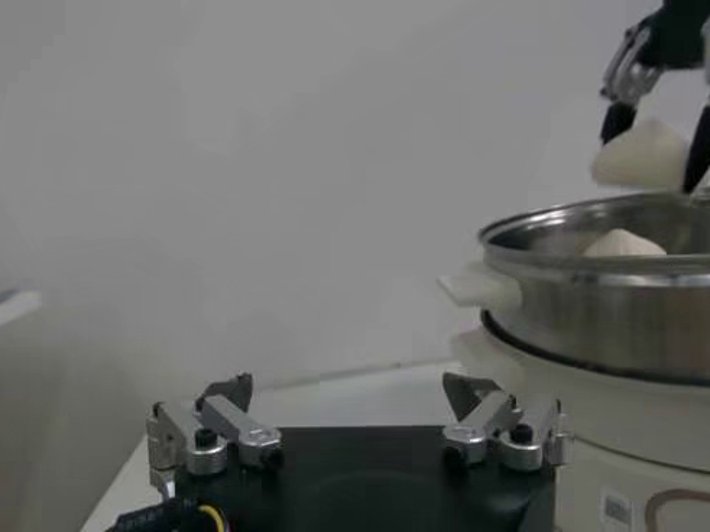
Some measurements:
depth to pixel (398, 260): 26.6 in
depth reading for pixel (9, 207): 24.9 in
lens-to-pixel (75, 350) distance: 26.6 in
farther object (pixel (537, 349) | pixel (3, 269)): Pixel (3, 269)
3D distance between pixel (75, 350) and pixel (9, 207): 8.8 in
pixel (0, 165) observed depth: 24.5 in
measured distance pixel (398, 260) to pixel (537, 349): 13.9 in
